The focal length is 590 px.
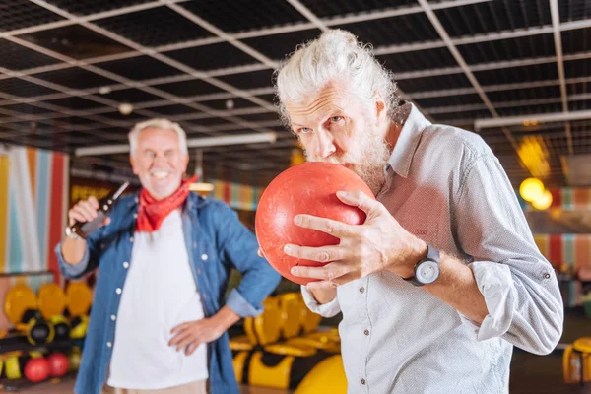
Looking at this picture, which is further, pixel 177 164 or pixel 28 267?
pixel 28 267

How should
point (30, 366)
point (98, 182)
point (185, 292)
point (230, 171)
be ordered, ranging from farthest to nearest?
1. point (230, 171)
2. point (98, 182)
3. point (30, 366)
4. point (185, 292)

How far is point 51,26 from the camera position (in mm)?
4938

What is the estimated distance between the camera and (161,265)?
2.91 m

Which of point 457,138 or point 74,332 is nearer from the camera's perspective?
point 457,138

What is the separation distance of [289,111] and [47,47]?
4594 mm

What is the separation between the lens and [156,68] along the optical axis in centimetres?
614

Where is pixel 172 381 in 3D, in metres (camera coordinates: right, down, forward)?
(-0.58, 0.87, 2.77)

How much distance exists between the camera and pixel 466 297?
4.19 feet

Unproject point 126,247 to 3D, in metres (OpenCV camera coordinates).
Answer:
(-0.86, 0.26, 2.98)

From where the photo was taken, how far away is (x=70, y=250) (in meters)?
2.98

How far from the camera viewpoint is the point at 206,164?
1375 cm

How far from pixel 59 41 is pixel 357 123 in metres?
4.51

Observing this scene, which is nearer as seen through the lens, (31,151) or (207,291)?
(207,291)

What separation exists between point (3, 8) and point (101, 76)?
191 centimetres

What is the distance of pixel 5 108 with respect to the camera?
25.7ft

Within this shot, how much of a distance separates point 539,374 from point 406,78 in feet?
15.4

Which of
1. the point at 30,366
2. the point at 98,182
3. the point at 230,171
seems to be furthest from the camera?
the point at 230,171

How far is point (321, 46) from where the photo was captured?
1.65 m

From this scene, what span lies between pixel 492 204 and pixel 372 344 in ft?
1.77

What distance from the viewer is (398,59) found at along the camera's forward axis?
232 inches

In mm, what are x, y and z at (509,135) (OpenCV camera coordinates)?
(3599, -1034, 9883)

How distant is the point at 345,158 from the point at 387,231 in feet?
1.81
